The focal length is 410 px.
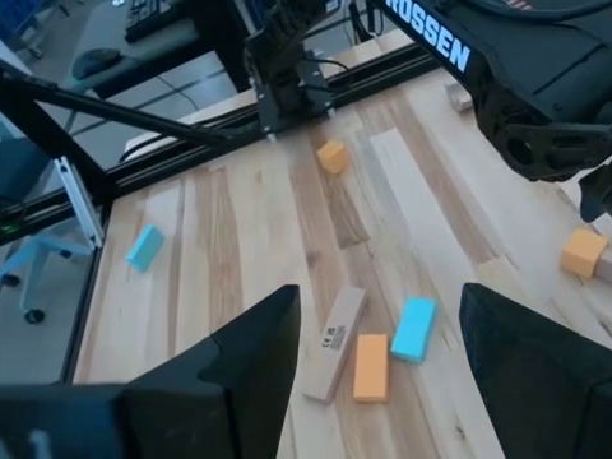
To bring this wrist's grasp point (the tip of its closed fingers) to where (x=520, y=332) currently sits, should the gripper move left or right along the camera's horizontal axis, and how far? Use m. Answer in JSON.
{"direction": "right", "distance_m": 0.019}

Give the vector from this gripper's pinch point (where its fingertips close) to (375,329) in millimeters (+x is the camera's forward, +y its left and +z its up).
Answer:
(317, -53, -85)

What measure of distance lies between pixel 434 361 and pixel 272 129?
45.8 centimetres

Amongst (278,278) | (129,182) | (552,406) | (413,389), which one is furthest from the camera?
(129,182)

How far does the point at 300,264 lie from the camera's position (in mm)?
516

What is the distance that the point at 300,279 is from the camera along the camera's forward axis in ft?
1.645

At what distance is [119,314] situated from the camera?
579mm

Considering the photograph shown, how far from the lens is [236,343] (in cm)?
7.2

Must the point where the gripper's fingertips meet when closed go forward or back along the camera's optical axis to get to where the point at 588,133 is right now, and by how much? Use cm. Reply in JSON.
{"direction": "forward", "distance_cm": 7.2}

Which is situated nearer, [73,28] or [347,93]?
[347,93]

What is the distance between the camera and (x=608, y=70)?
19.7 cm

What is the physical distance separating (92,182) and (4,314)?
6.165 feet

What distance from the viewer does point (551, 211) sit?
1.417ft

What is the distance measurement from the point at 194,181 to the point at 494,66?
1.881 ft

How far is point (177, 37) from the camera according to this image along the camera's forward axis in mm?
1002

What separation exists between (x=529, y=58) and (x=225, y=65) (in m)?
0.959

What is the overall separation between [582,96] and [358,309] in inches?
11.52

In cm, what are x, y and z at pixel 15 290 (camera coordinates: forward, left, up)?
(225.5, 149.6, -31.5)

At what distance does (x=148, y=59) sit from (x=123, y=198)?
0.416 metres

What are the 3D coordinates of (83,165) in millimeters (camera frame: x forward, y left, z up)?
(714, 366, 106)

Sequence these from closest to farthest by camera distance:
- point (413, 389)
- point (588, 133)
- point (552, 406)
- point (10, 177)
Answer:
point (552, 406) → point (588, 133) → point (413, 389) → point (10, 177)

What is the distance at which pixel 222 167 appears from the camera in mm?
714

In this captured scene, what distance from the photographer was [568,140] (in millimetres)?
193

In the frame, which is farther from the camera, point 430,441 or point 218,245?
point 218,245

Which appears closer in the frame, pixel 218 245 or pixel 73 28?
pixel 218 245

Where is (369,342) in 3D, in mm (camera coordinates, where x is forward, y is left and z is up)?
(402, -63, -111)

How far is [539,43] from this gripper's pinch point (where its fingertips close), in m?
0.199
